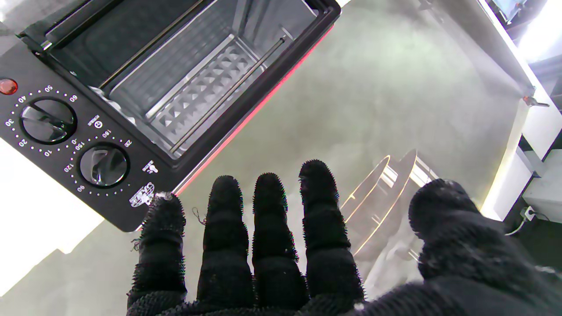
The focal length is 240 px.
Operator: So which is further, the timer knob at pixel x=48, y=120 or the surface at x=531, y=192?
A) the timer knob at pixel x=48, y=120
B) the surface at x=531, y=192
Robot: B
Operator: What's the camera's distance to the oven at pixel x=185, y=83?
A) 49.0 inches
B) 86.3 inches
C) 27.9 inches
D) 15.8 inches
Robot: D
Operator: Can you tell if the surface at x=112, y=266 is closer to the camera than the heat knob at pixel x=104, y=165?
A) No
B) Yes
Robot: A
Operator: Depth estimate for the white logo at pixel x=141, y=194, please.
A) 8.3 inches
B) 17.6 inches
Robot: A
